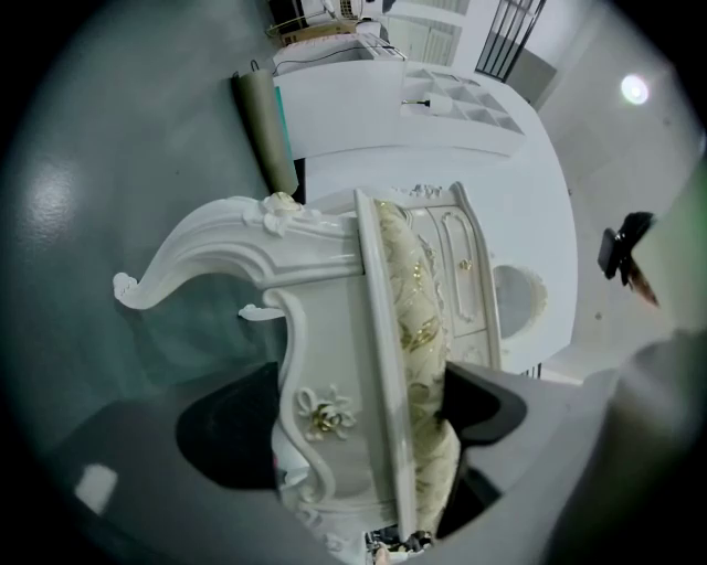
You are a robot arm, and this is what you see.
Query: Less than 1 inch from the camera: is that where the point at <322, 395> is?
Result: No
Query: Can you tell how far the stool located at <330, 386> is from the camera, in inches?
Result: 3.2 inches or so.
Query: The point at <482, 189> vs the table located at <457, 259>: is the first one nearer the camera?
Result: No
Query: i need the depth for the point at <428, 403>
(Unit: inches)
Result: Roughly 3.0 inches from the viewpoint.
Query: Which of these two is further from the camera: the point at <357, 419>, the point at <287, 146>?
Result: That's the point at <287, 146>.
